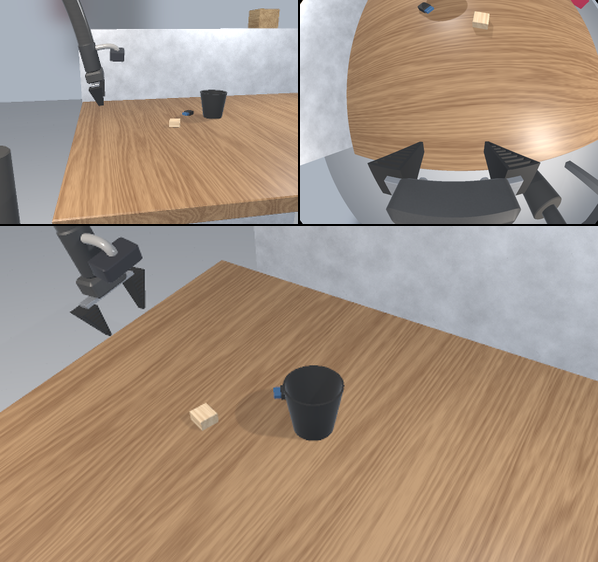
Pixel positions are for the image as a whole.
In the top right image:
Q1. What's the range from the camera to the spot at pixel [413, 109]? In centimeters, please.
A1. The depth is 19.8 centimeters.

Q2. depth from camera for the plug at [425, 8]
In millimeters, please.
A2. About 168 millimeters from the camera.

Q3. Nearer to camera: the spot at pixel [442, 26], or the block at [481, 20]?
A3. I'd say the block at [481, 20].

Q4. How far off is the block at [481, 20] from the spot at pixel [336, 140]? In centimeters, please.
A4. 55.8 centimeters

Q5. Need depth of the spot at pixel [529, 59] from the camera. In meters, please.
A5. Somewhere near 0.153 meters.

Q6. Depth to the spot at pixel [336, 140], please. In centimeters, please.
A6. 27.4 centimeters.

